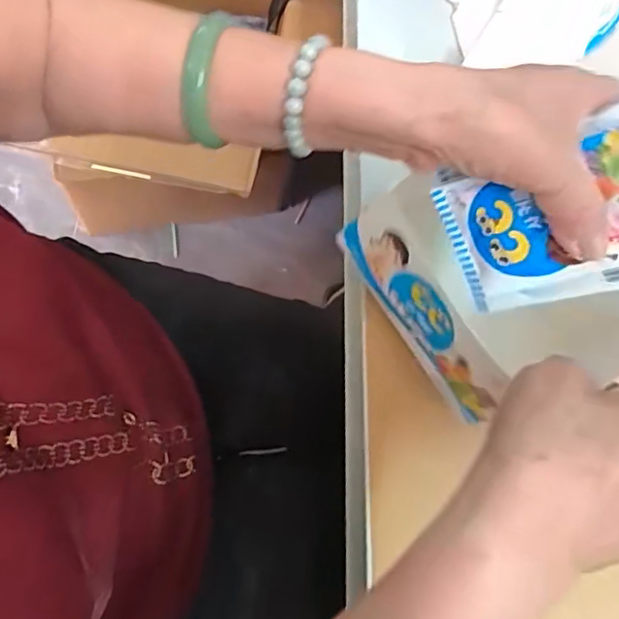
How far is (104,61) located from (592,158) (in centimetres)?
25.3

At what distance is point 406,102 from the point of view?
9.67 inches

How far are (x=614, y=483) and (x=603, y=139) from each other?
148mm

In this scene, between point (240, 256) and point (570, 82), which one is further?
point (240, 256)

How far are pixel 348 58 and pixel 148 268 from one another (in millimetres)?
379

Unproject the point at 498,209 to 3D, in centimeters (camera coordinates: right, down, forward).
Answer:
(9.5, -5.5, 29.4)

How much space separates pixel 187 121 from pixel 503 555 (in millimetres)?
251

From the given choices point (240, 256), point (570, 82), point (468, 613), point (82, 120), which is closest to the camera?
point (468, 613)

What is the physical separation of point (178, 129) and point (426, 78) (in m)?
0.145

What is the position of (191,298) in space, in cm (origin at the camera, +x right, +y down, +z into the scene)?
(-12.5, -1.5, 55.9)

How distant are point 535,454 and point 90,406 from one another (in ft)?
0.712

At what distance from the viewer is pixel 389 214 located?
33.3cm

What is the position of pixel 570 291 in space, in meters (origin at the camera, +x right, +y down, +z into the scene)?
(0.131, -0.015, 0.311)

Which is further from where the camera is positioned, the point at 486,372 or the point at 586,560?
the point at 486,372

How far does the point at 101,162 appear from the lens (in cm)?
49.8

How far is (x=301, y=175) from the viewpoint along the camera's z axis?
1080mm

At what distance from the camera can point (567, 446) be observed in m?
0.256

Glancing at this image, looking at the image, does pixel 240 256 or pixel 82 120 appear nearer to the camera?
pixel 82 120

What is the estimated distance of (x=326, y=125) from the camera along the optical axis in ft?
0.902

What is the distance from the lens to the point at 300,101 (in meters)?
0.260

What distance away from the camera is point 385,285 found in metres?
0.362

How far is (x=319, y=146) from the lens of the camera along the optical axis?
0.304 m

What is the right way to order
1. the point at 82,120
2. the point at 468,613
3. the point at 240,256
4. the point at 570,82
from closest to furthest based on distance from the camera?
the point at 468,613 < the point at 570,82 < the point at 82,120 < the point at 240,256
